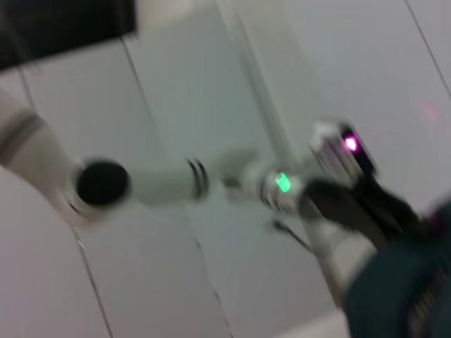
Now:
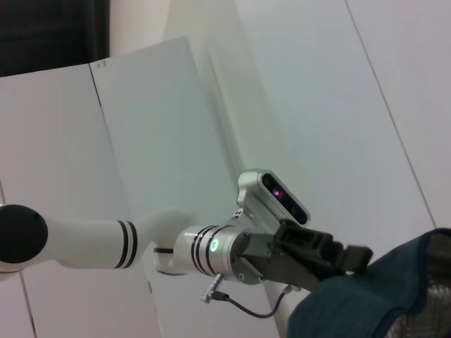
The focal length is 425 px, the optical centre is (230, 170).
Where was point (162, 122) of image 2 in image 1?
[198, 93]
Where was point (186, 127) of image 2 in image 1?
[222, 95]
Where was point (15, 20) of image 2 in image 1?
[43, 3]
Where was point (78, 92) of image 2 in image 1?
[115, 69]
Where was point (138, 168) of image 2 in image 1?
[179, 139]
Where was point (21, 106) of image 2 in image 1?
[64, 87]
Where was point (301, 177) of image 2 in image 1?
hidden
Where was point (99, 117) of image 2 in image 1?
[138, 93]
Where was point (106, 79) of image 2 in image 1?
[140, 54]
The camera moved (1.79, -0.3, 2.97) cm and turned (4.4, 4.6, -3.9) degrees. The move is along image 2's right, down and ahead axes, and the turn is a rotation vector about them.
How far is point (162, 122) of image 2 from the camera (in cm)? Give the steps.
In image 1: (198, 93)
Lens distortion: small
Corrected for the turn = (198, 93) rotated by (-4.4, -4.6, 3.9) degrees = (168, 123)
Disparity in x = 168 - 162 = 6 px, too small to triangulate
Estimated depth ≈ 147.0 cm
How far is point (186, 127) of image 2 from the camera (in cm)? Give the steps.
In image 1: (222, 95)
Lens distortion: small
Corrected for the turn = (222, 95) rotated by (-4.4, -4.6, 3.9) degrees = (192, 126)
Disparity in x = 192 - 186 = 6 px, too small to triangulate
Estimated depth ≈ 145.7 cm
